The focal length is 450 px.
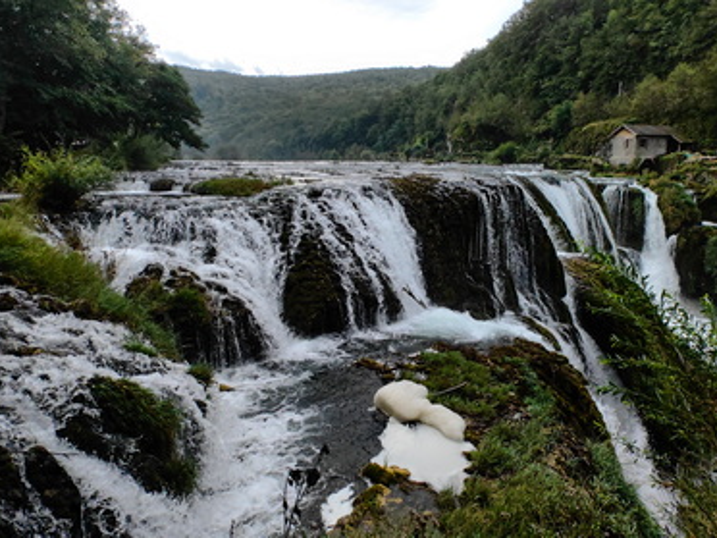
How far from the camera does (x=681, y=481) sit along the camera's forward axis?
94.5 inches

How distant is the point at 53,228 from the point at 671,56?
50.6m

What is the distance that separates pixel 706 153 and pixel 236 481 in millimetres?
31973

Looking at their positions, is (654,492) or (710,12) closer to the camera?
(654,492)

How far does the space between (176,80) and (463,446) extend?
2303 cm

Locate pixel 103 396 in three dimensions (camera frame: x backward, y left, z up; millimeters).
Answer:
(-3781, 2014, -1018)

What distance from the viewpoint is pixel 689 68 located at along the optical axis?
32.3 metres

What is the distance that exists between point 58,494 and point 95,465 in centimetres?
32

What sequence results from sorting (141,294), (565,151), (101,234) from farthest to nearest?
(565,151), (101,234), (141,294)

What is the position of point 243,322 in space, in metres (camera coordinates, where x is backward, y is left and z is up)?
(-6.93, 1.68, -0.81)

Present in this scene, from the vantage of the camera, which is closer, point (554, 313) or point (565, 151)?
point (554, 313)

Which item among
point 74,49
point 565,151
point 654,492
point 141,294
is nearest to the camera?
point 654,492

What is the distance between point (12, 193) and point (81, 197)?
10.9 feet

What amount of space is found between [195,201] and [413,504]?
7817 mm

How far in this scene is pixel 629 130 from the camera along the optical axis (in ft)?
88.2

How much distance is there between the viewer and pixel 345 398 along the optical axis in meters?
5.35

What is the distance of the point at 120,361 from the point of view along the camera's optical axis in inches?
180

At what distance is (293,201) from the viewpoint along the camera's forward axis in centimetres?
913

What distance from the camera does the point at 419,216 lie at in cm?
1039

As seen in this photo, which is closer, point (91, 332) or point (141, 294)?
point (91, 332)

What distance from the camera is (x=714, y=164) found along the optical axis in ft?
59.8

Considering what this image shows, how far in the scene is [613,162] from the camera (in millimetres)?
28308

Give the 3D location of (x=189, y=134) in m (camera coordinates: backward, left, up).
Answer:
(-22.56, 8.03, 6.54)
